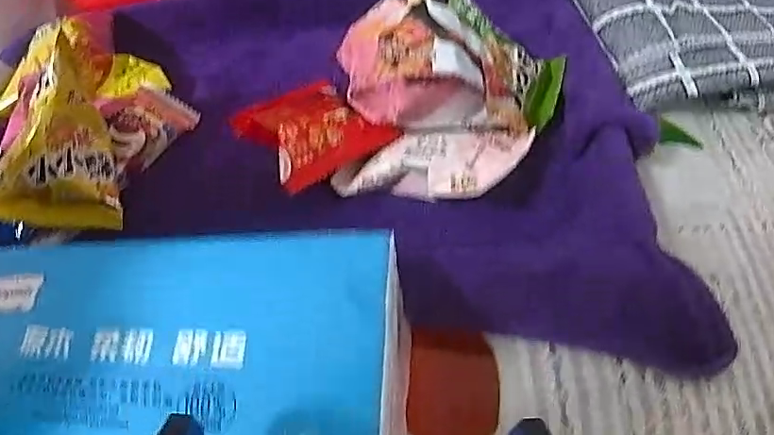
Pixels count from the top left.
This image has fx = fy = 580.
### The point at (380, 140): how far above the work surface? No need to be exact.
approximately 1 inch

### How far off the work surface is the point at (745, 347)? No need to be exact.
approximately 0 inches

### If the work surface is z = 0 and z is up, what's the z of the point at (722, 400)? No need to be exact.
approximately 0 inches

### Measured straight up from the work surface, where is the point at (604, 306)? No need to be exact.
approximately 1 inch

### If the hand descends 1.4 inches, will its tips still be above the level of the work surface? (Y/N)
Y

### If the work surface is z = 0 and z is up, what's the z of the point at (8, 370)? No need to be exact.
approximately 2 inches

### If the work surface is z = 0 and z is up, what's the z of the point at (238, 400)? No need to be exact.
approximately 2 inches

